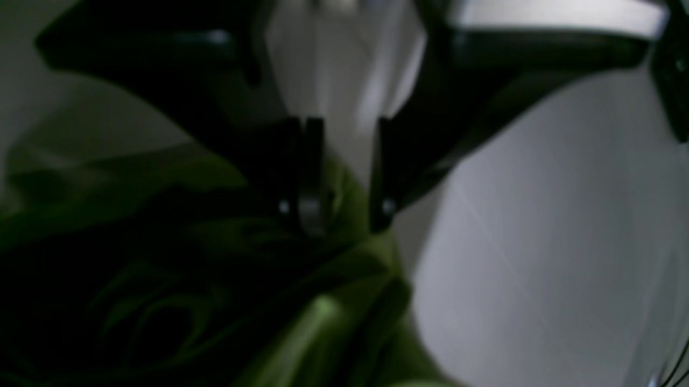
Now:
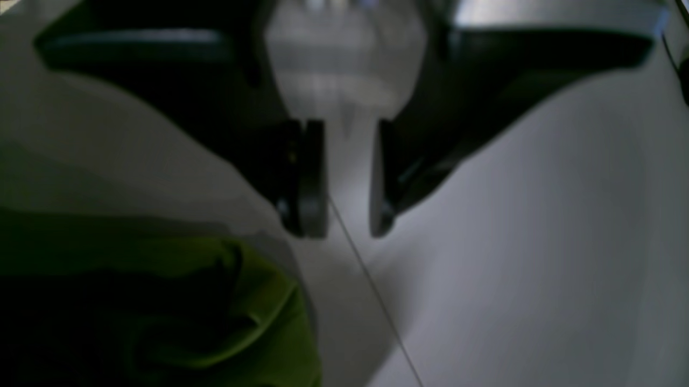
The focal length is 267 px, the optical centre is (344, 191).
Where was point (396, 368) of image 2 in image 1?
[466, 225]
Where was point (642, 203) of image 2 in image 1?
[601, 81]
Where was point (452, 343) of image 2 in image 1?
[501, 202]
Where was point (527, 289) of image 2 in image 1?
[542, 154]
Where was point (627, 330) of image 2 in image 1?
[620, 182]
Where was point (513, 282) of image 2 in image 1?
[532, 150]
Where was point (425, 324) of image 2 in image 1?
[478, 190]
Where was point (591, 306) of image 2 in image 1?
[588, 163]
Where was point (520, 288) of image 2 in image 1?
[537, 154]
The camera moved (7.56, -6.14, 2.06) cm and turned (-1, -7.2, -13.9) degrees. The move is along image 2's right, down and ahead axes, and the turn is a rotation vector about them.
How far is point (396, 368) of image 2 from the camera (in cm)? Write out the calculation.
In image 1: (466, 225)
Lens distortion: too large to triangulate
Depth ≈ 17.4 cm
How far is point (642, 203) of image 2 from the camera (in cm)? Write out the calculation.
In image 1: (601, 81)
Lens distortion: too large to triangulate
Depth ≈ 25.4 cm
